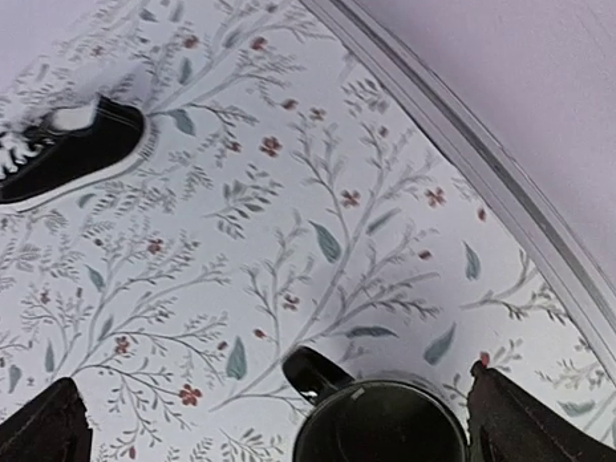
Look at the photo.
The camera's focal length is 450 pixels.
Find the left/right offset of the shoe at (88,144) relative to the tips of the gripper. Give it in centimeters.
left 16.5
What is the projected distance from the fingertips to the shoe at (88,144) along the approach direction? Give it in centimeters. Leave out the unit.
29.8
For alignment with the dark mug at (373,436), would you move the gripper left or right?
right
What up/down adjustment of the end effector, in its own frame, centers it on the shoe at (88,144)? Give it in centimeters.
down 5.2
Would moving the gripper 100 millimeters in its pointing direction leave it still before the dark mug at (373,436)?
no
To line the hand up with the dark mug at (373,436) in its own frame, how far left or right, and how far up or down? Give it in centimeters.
right 5.4 and down 13.0
